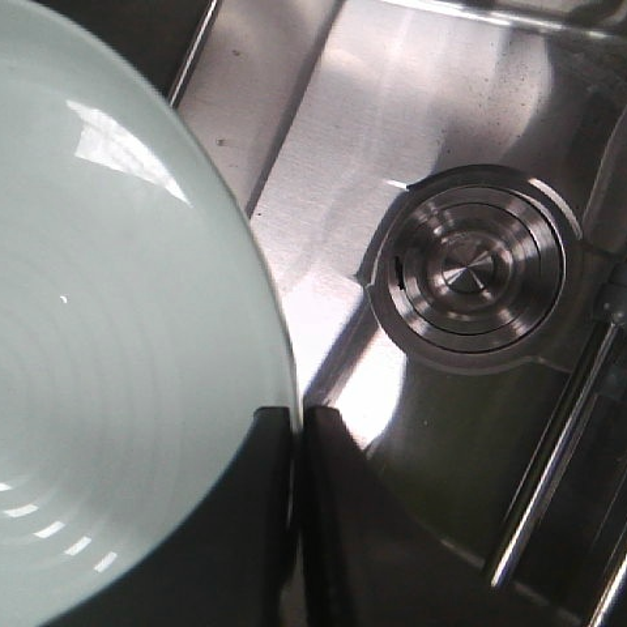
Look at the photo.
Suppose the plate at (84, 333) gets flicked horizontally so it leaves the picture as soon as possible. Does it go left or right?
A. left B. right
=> A. left
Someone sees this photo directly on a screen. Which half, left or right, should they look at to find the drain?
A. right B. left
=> A. right
